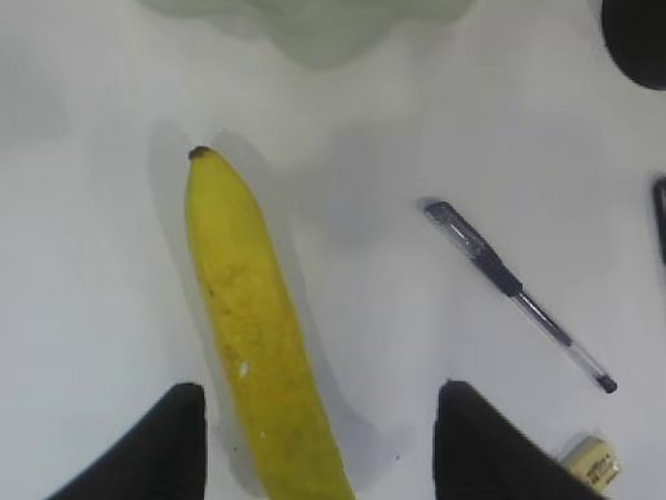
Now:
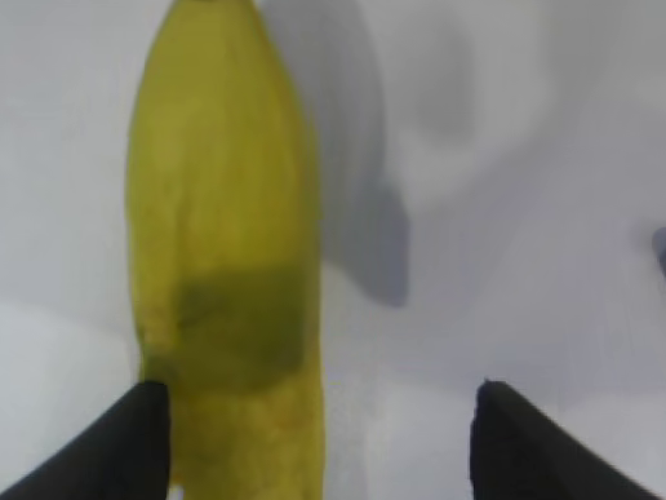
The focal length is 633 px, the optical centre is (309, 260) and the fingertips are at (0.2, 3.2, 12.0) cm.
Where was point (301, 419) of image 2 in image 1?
[288, 314]
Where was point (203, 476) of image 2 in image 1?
[254, 352]
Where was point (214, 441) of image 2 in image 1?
[254, 332]
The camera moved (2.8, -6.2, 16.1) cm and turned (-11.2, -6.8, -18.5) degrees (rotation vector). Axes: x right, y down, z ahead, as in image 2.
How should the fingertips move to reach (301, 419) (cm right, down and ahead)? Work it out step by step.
Same point in image 1: (288, 314)
Lens distortion: small
Without the rotation = (288, 314) rotated by (11.2, 6.8, 18.5) degrees = (366, 194)
Disparity in y = 194 − 419 = -225 px
Pixels from centre = 194 − 260 = -66 px
Depth = (focal length × move down − pixels from centre × move ahead) ÷ disparity = (633 × (-6.2) − (-66) × 16.1) ÷ (-225) = (-3924.6 − (-1062.6)) ÷ (-225) = -2862 ÷ (-225) = 12.7 cm
Right of the camera = (x − centre x) × depth ÷ focal length = (301 − 309) × 12.7 ÷ 633 = -0.2 cm
Down from the camera = (y − centre y) × depth ÷ focal length = (419 − 260) × 12.7 ÷ 633 = 3.2 cm
From the fingertips = (right, down, depth) − fingertips = (-0.2, 3.2, 12.7) − (0.2, 3.2, 12.0) = (-0.4, 0.0, 0.7) cm
Between the fingers? maybe
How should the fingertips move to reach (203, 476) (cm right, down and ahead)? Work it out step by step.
Same point in image 1: (254, 352)
Lens distortion: small
Without the rotation = (254, 352) rotated by (11.2, 6.8, 18.5) degrees = (322, 220)
Disparity in y = 220 − 476 = -256 px
Pixels from centre = 220 − 260 = -40 px
Depth = (focal length × move down − pixels from centre × move ahead) ÷ disparity = (633 × (-6.2) − (-40) × 16.1) ÷ (-256) = (-3924.6 − (-644)) ÷ (-256) = -3280.6 ÷ (-256) = 12.8 cm
Right of the camera = (x − centre x) × depth ÷ focal length = (203 − 309) × 12.8 ÷ 633 = -2.1 cm
Down from the camera = (y − centre y) × depth ÷ focal length = (476 − 260) × 12.8 ÷ 633 = 4.4 cm
From the fingertips = (right, down, depth) − fingertips = (-2.1, 4.4, 12.8) − (0.2, 3.2, 12.0) = (-2.3, 1.2, 0.8) cm
Between the fingers? maybe
